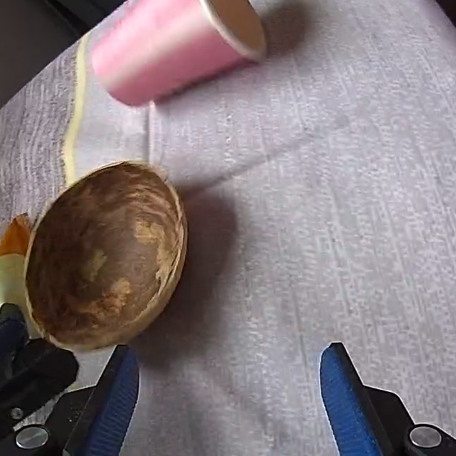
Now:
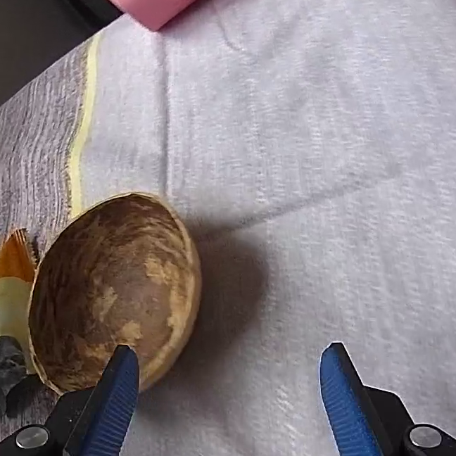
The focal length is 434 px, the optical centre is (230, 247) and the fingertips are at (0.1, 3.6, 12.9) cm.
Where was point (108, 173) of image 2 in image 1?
[98, 154]
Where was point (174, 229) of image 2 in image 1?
[161, 192]
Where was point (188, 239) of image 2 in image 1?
[175, 200]
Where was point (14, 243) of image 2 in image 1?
[16, 226]
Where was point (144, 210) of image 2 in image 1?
[132, 178]
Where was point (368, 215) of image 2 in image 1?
[320, 162]
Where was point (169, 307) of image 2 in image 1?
[157, 263]
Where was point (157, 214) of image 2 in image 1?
[145, 180]
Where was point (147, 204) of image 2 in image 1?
[135, 171]
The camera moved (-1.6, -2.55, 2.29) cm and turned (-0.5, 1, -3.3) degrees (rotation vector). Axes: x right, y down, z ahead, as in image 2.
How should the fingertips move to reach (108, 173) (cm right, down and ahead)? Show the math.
Match in image 1: (98, 154)
Lens distortion: too large to triangulate
Depth ≈ 25.6 cm
Right of the camera ≈ -7.4 cm
Down from the camera ≈ -4.5 cm
Offset = (right, down, depth) - fingertips = (-7.4, -4.5, 25.6) - (0.1, 3.6, 12.9) = (-7.5, -8.1, 12.7) cm
If I closed now, would that point be between the fingertips? no
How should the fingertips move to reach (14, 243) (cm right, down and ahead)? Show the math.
Match in image 1: (16, 226)
Lens distortion: too large to triangulate
Depth ≈ 26.7 cm
Right of the camera ≈ -14.6 cm
Down from the camera ≈ -0.2 cm
Offset = (right, down, depth) - fingertips = (-14.6, -0.2, 26.7) - (0.1, 3.6, 12.9) = (-14.7, -3.8, 13.8) cm
If I closed now, would that point be between the fingertips? no
